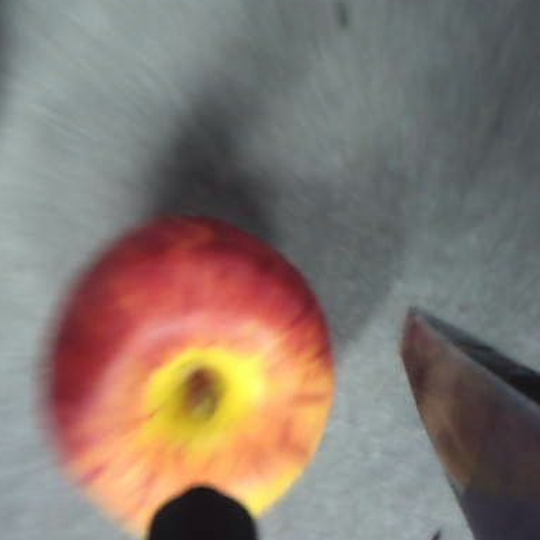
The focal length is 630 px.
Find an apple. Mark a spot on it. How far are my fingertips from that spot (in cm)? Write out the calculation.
Where the fingertips would meet: at (191, 324), depth ≈ 13.4 cm
Apple: at (191, 372), depth ≈ 13.8 cm
Forward = object depth - fingertip depth = 13.8 - 13.4 = 0.4 cm
Right of the fingertips ≈ 0.0 cm
Down from the fingertips ≈ 1.1 cm
Distance = sqrt(forward^2 + right^2 + down^2) = sqrt(0.4^2 + 0.0^2 + 1.1^2) = 1.2 cm
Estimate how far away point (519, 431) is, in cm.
9.6
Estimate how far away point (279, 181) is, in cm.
19.5
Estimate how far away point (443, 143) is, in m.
0.193
